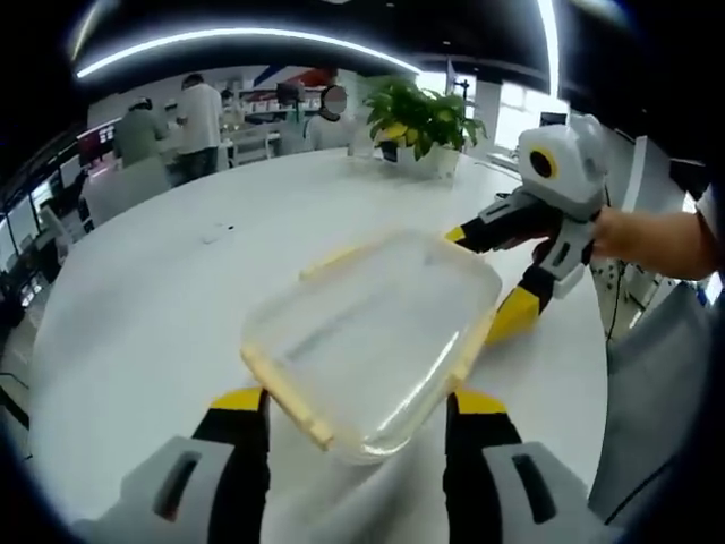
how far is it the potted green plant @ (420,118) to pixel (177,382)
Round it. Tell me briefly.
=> Straight line: 29 inches.
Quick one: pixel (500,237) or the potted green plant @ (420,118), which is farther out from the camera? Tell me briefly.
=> Looks like the potted green plant @ (420,118).
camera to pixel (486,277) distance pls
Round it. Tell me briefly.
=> It's about 7 inches away.
